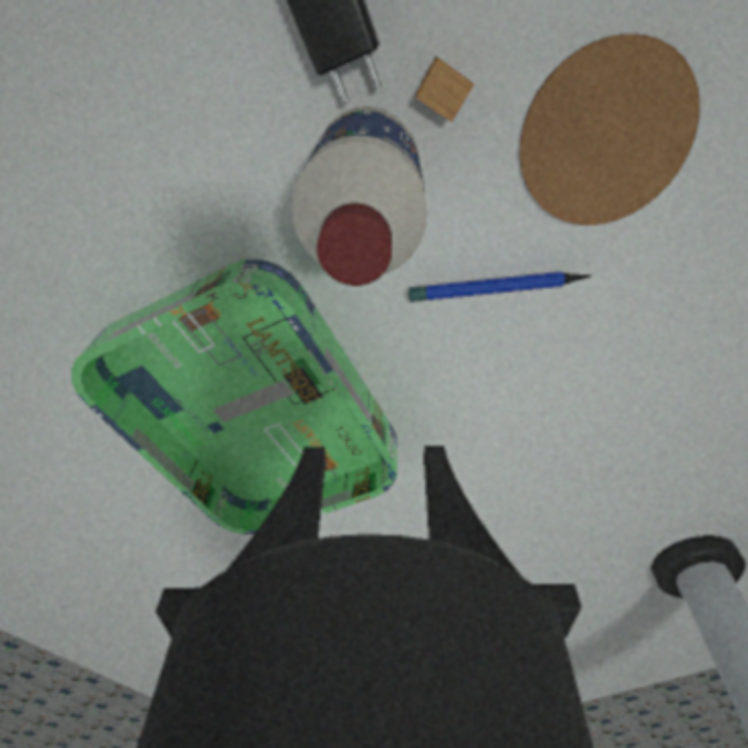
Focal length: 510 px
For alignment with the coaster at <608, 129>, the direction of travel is right.
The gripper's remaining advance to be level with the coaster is 223 mm.
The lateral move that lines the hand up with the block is 35 mm right.
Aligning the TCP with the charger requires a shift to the left.
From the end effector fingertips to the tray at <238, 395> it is 296 mm.
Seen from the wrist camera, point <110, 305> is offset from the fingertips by 195 mm left.
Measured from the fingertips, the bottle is 114 mm away.
